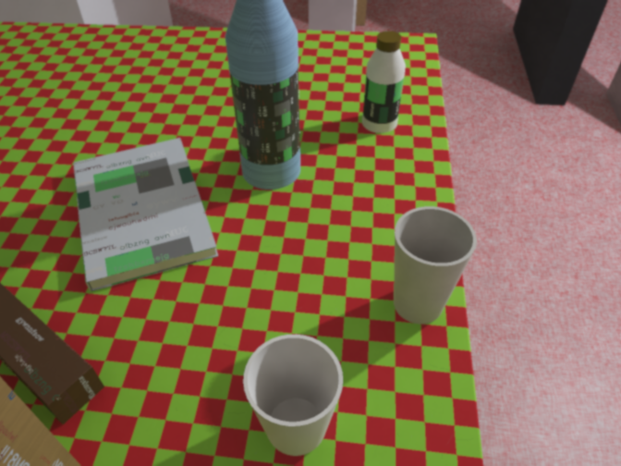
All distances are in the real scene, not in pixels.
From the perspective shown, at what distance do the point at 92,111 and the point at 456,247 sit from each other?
0.575 metres

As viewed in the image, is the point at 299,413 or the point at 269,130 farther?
the point at 269,130

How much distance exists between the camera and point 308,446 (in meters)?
0.432

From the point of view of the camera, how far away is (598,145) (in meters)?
1.818

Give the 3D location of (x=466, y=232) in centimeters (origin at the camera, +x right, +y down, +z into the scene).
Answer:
(13.9, 0.0, 48.9)

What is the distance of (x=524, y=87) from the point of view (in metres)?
2.053

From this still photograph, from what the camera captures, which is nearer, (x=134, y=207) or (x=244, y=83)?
(x=244, y=83)

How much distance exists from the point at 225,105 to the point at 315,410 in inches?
19.26

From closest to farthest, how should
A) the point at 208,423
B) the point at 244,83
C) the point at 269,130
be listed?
the point at 208,423 → the point at 244,83 → the point at 269,130

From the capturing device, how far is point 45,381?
1.481 feet

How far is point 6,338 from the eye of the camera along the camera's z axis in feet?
1.573

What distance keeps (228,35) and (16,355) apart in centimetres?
36.8

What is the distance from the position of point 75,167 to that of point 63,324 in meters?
0.230

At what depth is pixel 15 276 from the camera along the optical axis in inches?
22.74

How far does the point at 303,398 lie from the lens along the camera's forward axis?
1.571 ft

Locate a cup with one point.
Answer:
(432, 244)

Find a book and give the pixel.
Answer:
(140, 214)

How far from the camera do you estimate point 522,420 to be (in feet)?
3.900

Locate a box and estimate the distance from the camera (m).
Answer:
(22, 341), 0.478 m

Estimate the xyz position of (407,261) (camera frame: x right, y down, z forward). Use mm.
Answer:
(83, 24, 469)
